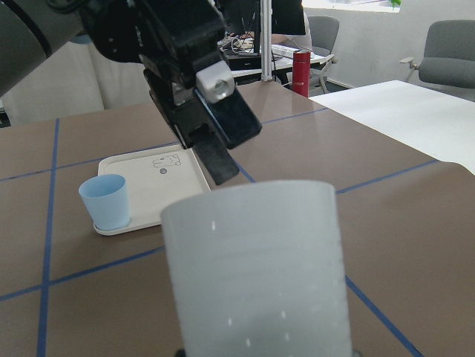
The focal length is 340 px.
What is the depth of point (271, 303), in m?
0.101
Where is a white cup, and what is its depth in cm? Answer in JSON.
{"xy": [254, 254], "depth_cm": 10.0}
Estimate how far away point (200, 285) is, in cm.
10.6
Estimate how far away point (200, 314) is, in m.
0.108
